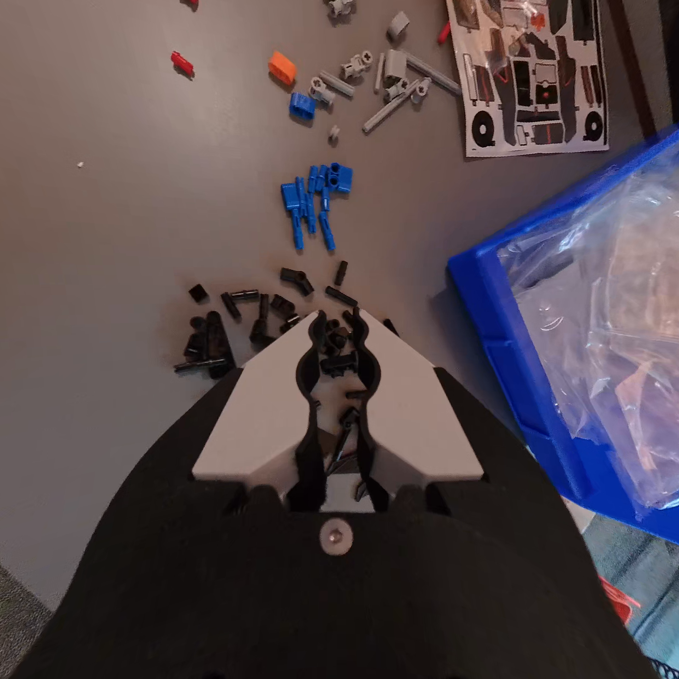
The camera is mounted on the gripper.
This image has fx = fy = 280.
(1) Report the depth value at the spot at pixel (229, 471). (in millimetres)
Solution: Around 63 millimetres.
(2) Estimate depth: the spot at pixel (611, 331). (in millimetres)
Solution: Around 174 millimetres.
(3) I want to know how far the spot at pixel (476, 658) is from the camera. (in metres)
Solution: Around 0.038 metres.
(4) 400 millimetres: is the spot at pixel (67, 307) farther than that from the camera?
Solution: Nope.
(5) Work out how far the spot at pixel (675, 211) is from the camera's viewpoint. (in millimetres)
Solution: Around 172 millimetres.
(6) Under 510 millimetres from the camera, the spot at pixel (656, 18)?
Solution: Yep.
